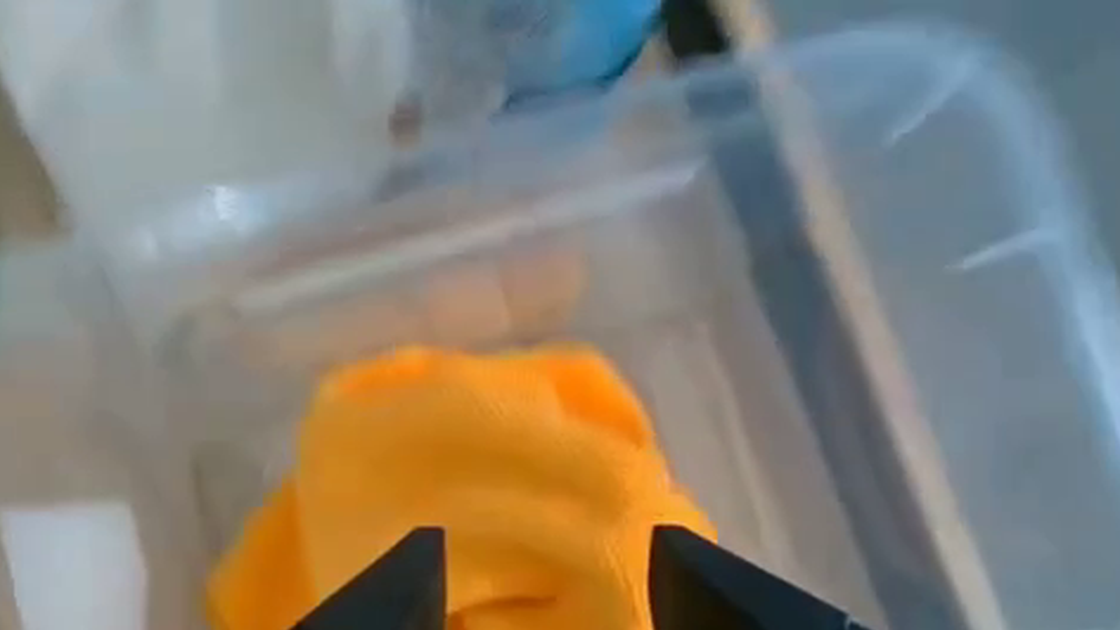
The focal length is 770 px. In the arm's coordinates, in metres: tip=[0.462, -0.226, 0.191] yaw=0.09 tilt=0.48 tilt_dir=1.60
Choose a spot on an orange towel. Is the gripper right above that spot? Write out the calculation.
Orange towel: at (484, 534)
Going straight down, the gripper lands at: (513, 543)
Gap right in the picture ≈ -0.008 m
Gap up in the picture ≈ 0.003 m
Picture right, in the arm's axes = (cos(yaw), sin(yaw)) = (cos(0.09), sin(0.09)) = (0.996, 0.090)
Picture up, in the arm's axes = (-sin(yaw), cos(yaw)) = (-0.090, 0.996)
Move = gap right · picture right + gap up · picture up = -0.008 · (0.996, 0.090) + 0.003 · (-0.090, 0.996) = (-0.008, 0.002) m
New position = tip + move = (0.462, -0.226) + (-0.008, 0.002) = (0.454, -0.224) m
Distance to move = √((-0.008)² + 0.002²) = 0.008 m
Lined up (within 0.02 m)? 0.008 < 0.02, so yes
